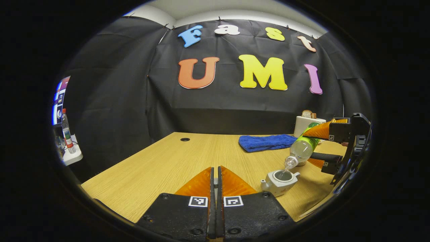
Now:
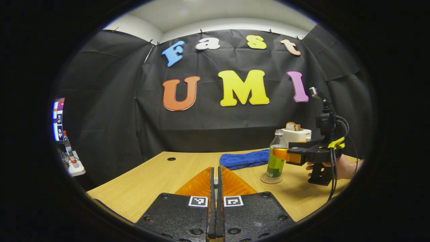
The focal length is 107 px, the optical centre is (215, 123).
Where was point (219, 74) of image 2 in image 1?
[240, 56]
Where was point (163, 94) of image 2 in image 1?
[179, 72]
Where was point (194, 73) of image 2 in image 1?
[213, 54]
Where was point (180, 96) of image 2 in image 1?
[197, 74]
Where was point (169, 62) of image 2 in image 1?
[186, 43]
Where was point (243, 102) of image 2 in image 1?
[263, 85]
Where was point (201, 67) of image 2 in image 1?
[221, 49]
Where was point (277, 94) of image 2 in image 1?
[294, 82]
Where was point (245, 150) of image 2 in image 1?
[262, 134]
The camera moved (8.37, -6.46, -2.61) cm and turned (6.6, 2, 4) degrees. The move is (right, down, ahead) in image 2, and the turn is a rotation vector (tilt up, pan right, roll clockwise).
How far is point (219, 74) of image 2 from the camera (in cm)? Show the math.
Same point in image 1: (240, 56)
Lens distortion: too large to triangulate
Depth by eye ≈ 66.9 cm
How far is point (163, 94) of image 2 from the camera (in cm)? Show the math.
Same point in image 1: (179, 72)
Lens distortion: too large to triangulate
Depth by eye ≈ 71.4 cm
